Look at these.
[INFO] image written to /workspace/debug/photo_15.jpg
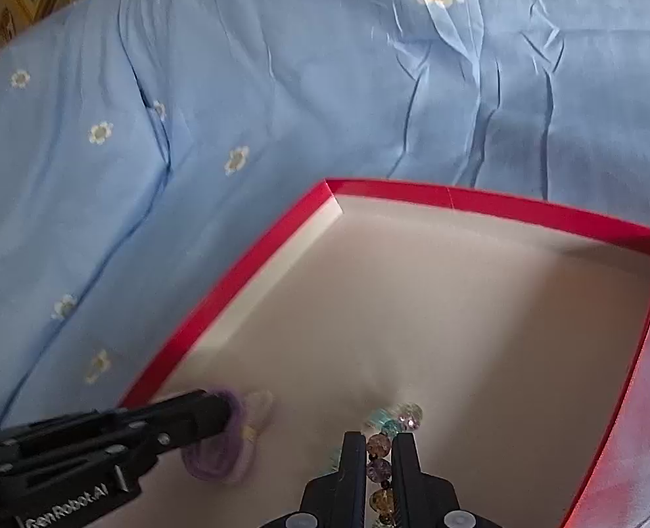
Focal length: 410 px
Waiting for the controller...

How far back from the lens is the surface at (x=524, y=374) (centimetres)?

13.5 cm.

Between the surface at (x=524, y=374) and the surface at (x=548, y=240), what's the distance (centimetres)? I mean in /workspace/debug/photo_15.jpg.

7.2 cm.

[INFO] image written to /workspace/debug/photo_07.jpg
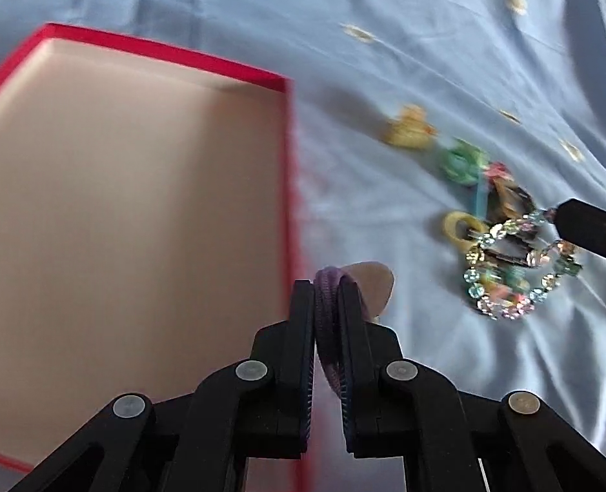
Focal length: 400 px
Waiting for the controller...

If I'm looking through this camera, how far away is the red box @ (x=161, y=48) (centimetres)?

26.3 cm.

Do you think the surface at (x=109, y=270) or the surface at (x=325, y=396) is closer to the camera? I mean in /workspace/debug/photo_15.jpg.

The surface at (x=325, y=396).

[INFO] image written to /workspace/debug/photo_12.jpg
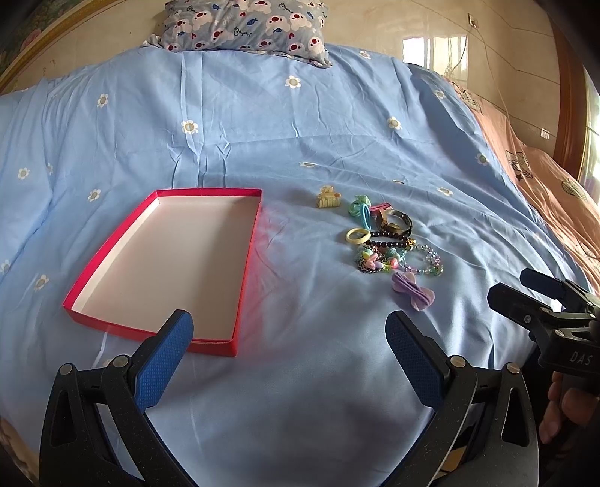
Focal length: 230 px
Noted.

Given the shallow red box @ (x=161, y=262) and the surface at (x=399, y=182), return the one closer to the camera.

The shallow red box @ (x=161, y=262).

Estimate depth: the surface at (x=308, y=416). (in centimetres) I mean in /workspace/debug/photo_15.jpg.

17.1 cm.

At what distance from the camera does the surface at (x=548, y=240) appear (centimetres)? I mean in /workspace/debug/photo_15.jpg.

17.1 cm.

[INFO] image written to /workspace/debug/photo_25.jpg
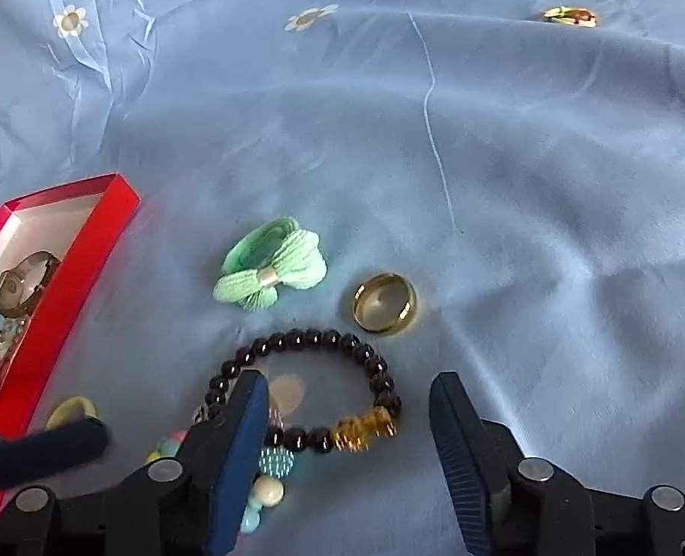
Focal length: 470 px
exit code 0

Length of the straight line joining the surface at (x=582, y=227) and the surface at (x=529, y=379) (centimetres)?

5.4 cm.

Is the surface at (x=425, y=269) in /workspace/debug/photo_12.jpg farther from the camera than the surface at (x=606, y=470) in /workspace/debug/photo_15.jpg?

Yes.

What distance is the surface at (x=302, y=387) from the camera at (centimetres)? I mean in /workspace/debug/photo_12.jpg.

15.0 cm.

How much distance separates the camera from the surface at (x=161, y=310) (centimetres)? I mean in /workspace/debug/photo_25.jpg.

21.5 cm.

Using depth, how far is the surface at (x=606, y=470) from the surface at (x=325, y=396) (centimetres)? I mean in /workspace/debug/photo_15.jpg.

12.2 cm.

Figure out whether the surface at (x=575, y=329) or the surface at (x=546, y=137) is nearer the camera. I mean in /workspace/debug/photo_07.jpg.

The surface at (x=575, y=329).

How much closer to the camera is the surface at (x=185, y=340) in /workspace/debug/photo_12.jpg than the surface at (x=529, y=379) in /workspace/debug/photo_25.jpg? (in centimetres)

2.7 cm.

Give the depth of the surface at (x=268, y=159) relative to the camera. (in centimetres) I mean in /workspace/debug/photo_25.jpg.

23.9 cm.

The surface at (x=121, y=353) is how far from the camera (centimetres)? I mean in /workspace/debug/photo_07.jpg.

16.5 cm.

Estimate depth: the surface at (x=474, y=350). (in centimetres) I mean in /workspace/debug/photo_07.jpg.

21.7 cm.

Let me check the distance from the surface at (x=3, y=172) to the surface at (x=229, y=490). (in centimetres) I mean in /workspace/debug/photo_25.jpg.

69.2 cm.

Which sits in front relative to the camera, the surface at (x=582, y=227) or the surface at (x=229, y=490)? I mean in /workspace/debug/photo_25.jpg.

The surface at (x=229, y=490).

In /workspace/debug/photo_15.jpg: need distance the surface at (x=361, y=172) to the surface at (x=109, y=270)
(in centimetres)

42.2 cm.

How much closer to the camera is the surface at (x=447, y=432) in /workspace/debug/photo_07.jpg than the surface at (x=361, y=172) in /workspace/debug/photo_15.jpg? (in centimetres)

29.2 cm.

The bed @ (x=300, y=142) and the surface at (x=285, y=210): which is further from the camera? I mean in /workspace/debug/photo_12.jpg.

The bed @ (x=300, y=142).

